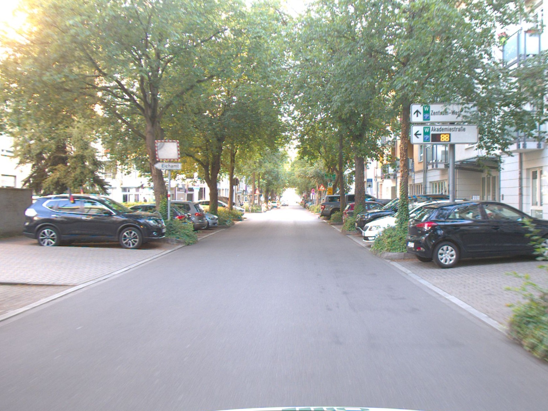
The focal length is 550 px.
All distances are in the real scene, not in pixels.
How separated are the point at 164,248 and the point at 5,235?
6.62 meters

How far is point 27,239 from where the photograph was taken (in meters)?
21.6

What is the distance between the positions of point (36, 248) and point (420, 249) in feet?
39.6

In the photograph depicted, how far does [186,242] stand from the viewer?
20657 millimetres

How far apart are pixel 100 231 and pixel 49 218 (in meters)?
1.73

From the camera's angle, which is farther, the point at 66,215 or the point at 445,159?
the point at 445,159

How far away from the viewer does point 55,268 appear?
13.4 meters

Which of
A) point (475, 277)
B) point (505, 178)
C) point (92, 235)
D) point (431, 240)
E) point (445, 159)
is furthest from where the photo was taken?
point (445, 159)

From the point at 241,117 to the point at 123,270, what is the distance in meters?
17.4

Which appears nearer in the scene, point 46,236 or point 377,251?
point 377,251

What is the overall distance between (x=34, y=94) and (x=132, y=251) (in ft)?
17.6

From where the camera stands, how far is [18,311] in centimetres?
832

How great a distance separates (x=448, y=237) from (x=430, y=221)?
1.84 ft

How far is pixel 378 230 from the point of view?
18991mm

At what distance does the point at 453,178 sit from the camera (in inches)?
1247

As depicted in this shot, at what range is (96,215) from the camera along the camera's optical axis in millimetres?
18551

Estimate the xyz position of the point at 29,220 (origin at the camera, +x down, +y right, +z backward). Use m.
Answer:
(0.60, -9.95, -23.00)

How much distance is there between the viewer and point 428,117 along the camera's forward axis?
15.1 metres

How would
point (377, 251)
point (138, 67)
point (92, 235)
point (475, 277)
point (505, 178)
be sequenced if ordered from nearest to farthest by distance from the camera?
point (475, 277)
point (138, 67)
point (377, 251)
point (92, 235)
point (505, 178)

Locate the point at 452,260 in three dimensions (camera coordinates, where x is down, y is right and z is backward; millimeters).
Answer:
(1232, 4220, -12920)

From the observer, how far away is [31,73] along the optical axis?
50.9 feet

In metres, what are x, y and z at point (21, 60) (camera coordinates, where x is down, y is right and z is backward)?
(-3.51, -6.42, -14.33)

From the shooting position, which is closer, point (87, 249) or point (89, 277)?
point (89, 277)
